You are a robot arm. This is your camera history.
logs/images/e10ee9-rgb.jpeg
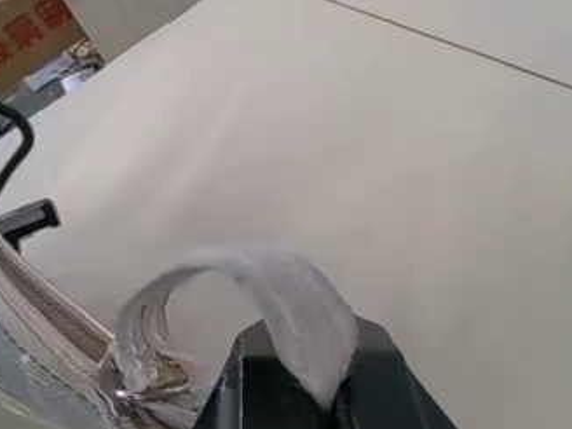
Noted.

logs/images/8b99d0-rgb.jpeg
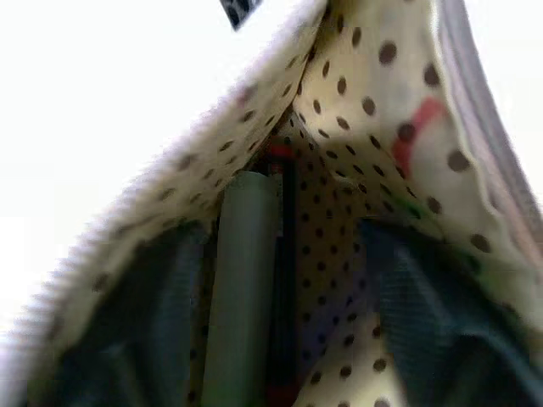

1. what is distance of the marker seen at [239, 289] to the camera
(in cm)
~11.4 cm
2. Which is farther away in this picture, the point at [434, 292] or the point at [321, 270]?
the point at [321, 270]
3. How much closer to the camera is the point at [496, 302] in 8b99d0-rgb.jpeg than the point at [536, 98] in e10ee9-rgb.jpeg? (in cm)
25.1 cm
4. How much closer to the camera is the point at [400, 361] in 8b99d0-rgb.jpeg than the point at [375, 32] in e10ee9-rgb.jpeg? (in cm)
36.7 cm
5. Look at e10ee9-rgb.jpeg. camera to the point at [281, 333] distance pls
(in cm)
~7.5 cm
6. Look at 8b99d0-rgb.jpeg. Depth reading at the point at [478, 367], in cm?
~5.9 cm
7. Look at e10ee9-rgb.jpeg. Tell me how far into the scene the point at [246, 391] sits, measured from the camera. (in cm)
~6.8 cm
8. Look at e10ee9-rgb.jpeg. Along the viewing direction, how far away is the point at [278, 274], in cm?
~8.0 cm
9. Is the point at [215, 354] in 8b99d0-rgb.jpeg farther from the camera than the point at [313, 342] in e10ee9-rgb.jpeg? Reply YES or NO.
YES
